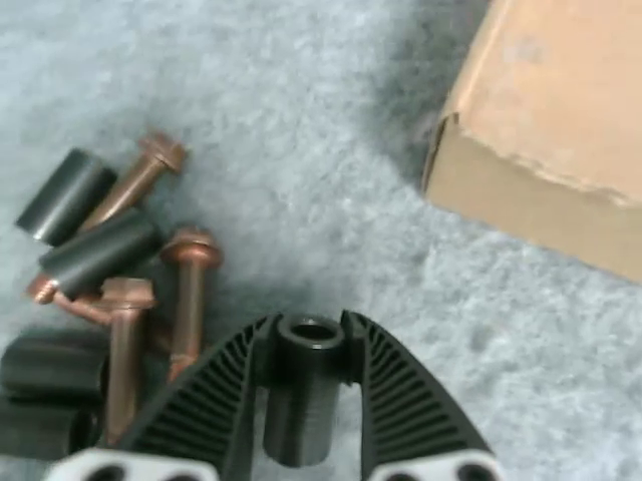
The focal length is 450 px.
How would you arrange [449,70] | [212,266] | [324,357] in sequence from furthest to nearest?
[449,70] > [212,266] > [324,357]

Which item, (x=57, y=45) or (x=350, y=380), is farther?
(x=57, y=45)

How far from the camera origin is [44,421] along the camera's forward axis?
0.132 metres

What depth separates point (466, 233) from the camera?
15.6 centimetres

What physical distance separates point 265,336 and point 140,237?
0.067 m

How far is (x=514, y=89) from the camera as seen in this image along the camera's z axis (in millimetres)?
171

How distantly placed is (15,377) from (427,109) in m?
0.165

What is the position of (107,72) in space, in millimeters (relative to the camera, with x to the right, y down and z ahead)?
(-92, -69, 186)

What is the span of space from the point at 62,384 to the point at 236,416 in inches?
3.18

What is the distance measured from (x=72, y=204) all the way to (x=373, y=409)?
12.8cm

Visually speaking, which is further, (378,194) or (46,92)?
(46,92)

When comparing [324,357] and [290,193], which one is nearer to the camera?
[324,357]

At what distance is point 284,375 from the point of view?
112 mm

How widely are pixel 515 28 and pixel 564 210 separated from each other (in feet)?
0.308

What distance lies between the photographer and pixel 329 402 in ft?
0.376

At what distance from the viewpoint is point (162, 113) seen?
0.178m

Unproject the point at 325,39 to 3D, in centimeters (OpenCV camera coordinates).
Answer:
(-0.3, -8.2, 18.4)

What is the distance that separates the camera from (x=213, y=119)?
0.176m

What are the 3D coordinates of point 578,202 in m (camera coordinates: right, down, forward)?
(0.064, -0.010, 0.118)

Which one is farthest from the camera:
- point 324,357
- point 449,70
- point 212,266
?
point 449,70

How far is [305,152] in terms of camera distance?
0.556 feet

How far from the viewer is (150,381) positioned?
0.148 m
